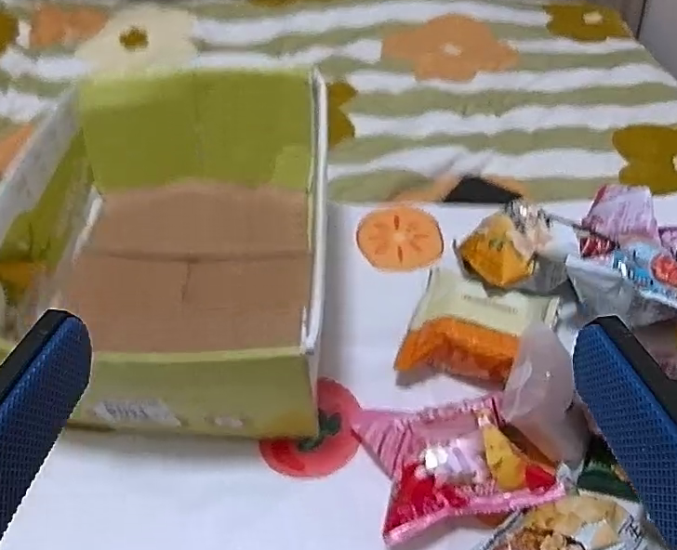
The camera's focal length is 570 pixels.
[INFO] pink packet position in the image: [456, 460]
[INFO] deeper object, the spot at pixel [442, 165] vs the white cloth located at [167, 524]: The spot at pixel [442, 165].
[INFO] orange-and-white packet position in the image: [456, 330]
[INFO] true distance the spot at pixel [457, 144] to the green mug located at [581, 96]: Not found.
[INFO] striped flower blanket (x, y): [428, 86]
